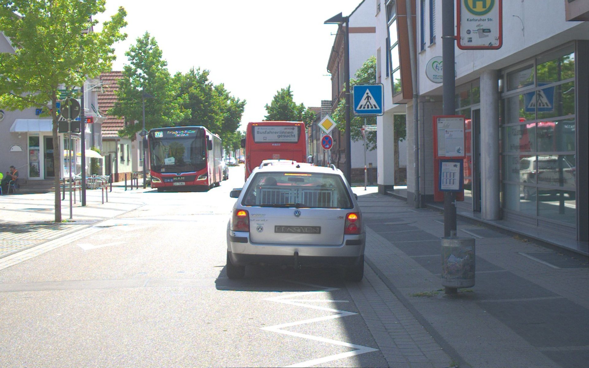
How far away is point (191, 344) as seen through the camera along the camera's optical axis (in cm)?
869

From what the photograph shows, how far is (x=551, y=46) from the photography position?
54.1 feet

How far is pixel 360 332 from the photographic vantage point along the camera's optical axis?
30.2 feet

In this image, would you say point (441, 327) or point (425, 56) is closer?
point (441, 327)

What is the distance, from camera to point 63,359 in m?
7.92

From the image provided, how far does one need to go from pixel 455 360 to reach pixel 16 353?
342 cm

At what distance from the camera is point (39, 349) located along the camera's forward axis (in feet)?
27.3

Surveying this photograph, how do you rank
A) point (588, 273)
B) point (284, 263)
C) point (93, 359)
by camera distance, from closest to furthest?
point (93, 359) → point (284, 263) → point (588, 273)

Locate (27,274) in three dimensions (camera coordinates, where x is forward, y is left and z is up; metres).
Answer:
(14.40, 3.63, -1.28)

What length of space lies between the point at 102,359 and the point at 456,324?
3.40 metres

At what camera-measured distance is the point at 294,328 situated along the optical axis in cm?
942

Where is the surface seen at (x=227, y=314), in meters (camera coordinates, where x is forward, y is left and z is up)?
(10.21, 0.63, -1.30)

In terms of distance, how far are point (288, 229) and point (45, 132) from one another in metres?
40.5

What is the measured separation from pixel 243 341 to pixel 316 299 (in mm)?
2935

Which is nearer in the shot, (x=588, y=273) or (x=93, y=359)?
(x=93, y=359)

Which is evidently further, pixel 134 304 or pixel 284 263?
pixel 284 263

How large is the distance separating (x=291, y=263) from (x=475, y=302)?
7.58 ft

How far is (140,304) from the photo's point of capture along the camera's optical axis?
10751 millimetres

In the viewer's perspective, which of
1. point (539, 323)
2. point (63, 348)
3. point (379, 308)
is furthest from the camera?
point (379, 308)

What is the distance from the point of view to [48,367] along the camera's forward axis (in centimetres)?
757

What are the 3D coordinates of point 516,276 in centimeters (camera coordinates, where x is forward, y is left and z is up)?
(1334, -285, -121)

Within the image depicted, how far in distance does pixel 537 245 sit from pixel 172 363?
10500 millimetres

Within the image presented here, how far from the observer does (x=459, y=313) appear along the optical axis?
10.3 meters
